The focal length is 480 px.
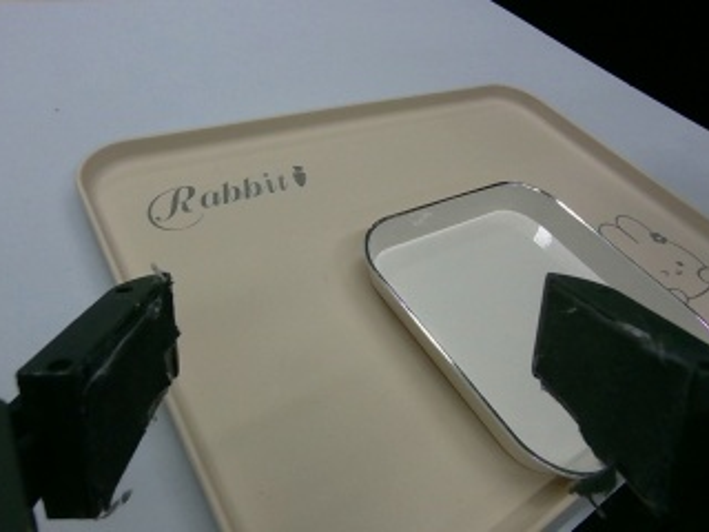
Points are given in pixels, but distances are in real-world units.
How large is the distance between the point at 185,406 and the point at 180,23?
13.90 inches

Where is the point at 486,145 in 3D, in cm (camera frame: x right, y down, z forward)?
(10.0, -9.2, 37.5)

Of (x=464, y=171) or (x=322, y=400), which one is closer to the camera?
(x=322, y=400)

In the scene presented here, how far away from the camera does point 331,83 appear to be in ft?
1.28

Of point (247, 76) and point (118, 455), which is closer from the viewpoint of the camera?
point (118, 455)

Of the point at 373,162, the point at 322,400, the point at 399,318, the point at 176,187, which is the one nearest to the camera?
the point at 322,400

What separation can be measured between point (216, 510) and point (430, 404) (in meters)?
0.10

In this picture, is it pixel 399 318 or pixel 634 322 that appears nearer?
pixel 634 322

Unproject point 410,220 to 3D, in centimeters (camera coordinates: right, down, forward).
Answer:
(3.2, -2.6, 28.0)

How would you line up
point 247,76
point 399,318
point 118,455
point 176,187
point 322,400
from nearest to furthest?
1. point 118,455
2. point 322,400
3. point 399,318
4. point 176,187
5. point 247,76

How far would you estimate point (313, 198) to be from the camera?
0.933 feet

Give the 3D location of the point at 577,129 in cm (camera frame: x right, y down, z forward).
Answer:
(18.2, -11.2, 40.7)

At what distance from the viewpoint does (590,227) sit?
0.32 meters

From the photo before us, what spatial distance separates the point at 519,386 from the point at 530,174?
18.8 centimetres

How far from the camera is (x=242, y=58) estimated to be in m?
0.38

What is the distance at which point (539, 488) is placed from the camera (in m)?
0.20

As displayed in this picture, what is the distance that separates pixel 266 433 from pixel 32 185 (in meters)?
0.18

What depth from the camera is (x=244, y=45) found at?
40.0 cm

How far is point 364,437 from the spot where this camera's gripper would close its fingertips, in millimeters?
101

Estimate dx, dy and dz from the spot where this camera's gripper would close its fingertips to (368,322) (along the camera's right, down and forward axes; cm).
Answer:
(0.5, 2.1, 12.0)

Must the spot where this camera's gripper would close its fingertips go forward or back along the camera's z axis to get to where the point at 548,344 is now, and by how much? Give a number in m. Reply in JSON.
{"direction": "back", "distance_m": 0.018}

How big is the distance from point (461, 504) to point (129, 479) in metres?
0.12

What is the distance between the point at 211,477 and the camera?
16.5 centimetres

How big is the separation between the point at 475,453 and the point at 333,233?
0.13 m

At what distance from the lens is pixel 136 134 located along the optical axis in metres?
0.28

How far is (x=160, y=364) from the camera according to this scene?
85mm

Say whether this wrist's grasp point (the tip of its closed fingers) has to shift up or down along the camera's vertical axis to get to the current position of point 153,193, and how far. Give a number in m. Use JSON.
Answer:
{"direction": "up", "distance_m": 0.046}
